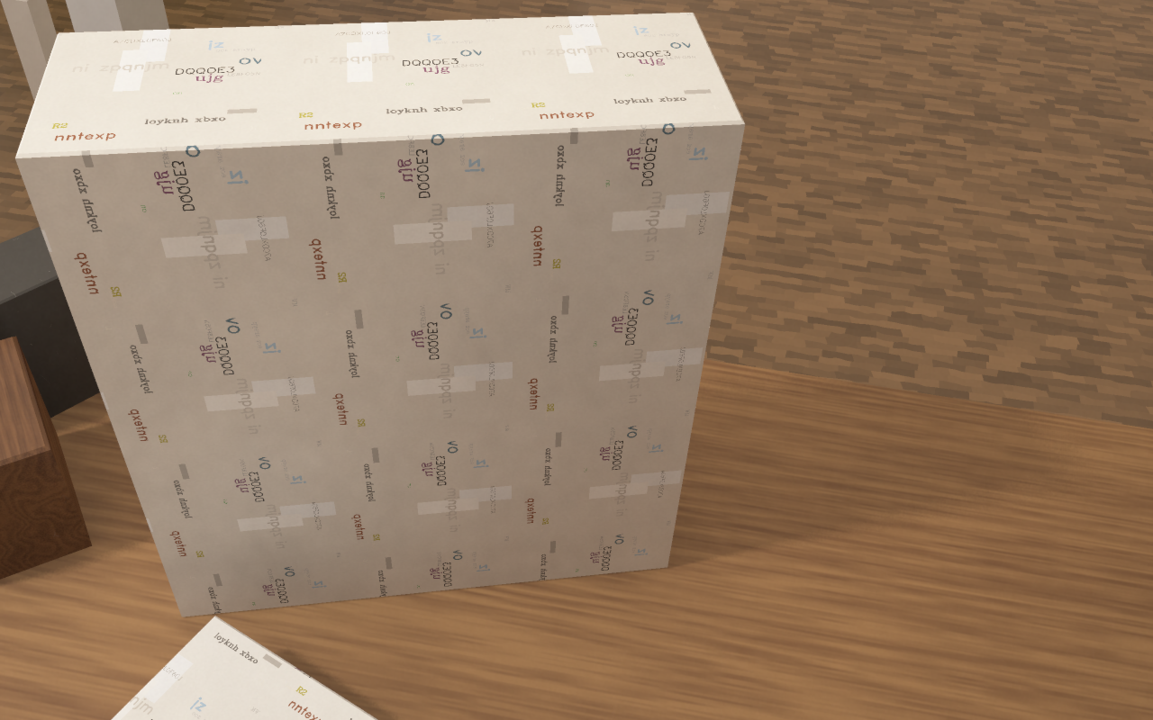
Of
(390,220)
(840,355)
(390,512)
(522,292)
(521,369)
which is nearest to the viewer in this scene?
(390,220)

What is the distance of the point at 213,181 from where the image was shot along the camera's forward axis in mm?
288

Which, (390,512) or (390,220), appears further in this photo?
(390,512)

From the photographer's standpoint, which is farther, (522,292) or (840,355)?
(840,355)

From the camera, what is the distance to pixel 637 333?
35.0 centimetres

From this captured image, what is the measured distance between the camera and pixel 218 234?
300 mm

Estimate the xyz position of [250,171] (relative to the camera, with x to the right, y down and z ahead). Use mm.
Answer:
(-83, -48, 288)

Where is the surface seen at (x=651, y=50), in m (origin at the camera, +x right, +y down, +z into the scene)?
(0.022, -0.089, 0.324)

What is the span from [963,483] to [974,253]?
1.684m

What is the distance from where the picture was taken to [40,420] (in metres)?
0.406

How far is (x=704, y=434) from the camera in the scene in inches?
19.49

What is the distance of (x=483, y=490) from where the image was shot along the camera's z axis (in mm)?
392

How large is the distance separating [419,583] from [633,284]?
159mm

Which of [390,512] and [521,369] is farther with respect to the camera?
[390,512]

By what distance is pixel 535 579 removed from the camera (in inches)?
17.13

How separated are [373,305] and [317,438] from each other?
0.059 meters

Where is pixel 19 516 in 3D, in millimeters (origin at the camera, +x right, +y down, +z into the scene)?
(-202, 57, 410)

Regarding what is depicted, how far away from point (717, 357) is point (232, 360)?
60.26 inches

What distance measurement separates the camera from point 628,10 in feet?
8.686

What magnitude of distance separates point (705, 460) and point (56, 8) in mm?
2526

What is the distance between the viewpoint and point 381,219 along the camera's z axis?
0.999ft

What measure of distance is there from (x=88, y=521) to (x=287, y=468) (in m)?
0.129

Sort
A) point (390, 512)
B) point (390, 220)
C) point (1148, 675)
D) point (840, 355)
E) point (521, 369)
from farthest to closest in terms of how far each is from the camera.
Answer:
point (840, 355), point (1148, 675), point (390, 512), point (521, 369), point (390, 220)
